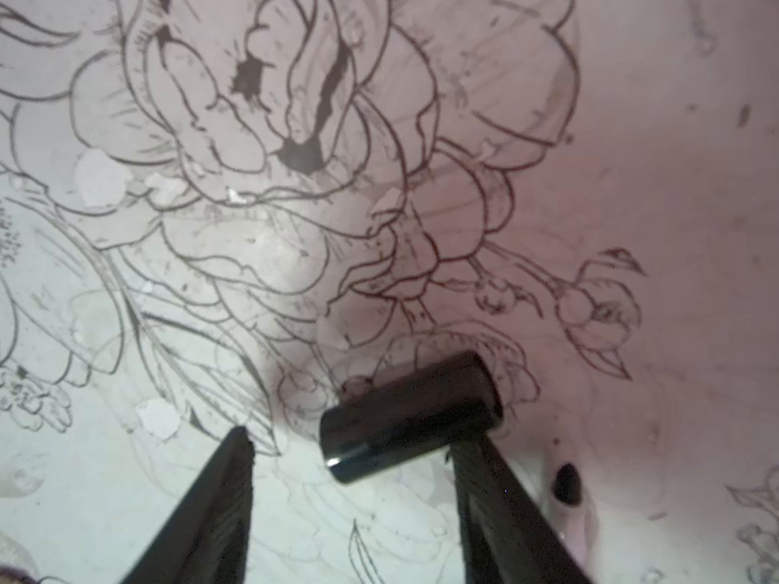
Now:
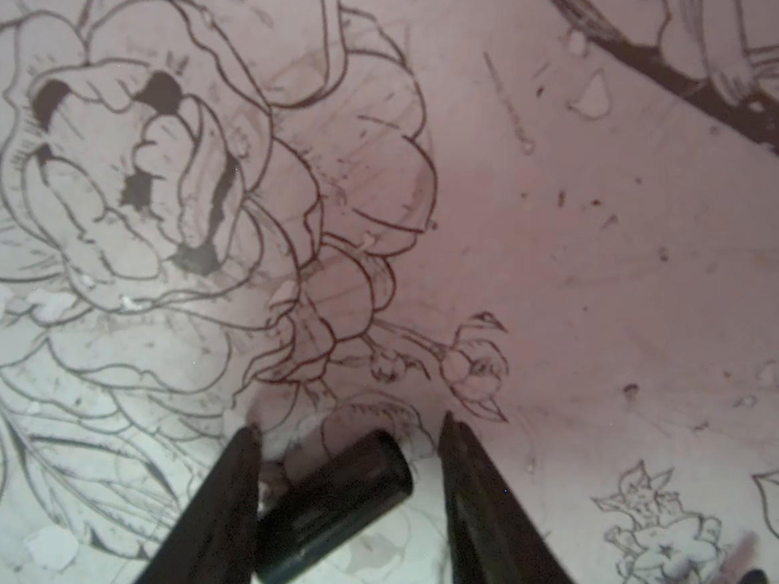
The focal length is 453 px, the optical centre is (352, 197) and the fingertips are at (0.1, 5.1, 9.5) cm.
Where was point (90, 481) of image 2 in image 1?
[192, 364]
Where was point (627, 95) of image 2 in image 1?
out of view
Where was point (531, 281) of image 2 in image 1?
[686, 217]
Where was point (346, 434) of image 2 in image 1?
[441, 357]
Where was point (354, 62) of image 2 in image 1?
out of view
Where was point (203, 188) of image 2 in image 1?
[312, 79]
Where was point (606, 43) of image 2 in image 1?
out of view
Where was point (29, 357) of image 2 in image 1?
[145, 238]
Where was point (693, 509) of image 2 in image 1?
out of view
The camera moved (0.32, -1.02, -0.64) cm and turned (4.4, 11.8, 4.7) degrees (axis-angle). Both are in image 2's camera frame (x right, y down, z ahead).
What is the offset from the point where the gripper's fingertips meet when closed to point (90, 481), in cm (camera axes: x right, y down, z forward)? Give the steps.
Match in image 1: (192, 364)
Lens distortion: small, but non-square pixels can throw off triangulation
Depth ≈ 9.7 cm
Right of the camera ≈ -5.7 cm
Down from the camera ≈ 5.7 cm
Offset = (right, down, depth) − fingertips = (-5.7, 5.7, 9.7) − (0.1, 5.1, 9.5) = (-5.8, 0.6, 0.2) cm
Would the fingertips close on that exact spot? no
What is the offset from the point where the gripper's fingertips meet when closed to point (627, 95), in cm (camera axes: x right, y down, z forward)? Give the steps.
Match in image 1: out of view, so can't triangulate
Depth ≈ 8.1 cm
Right of the camera = (x − centre x) × depth / focal length = (627 − 352) × 8.1 / 453 = 4.9 cm
Down from the camera = (y − centre y) × depth / focal length = (95 − 197) × 8.1 / 453 = -1.8 cm
Offset = (right, down, depth) − fingertips = (4.9, -1.8, 8.1) − (0.1, 5.1, 9.5) = (4.8, -6.9, -1.4) cm
Would the fingertips close on that exact spot? no
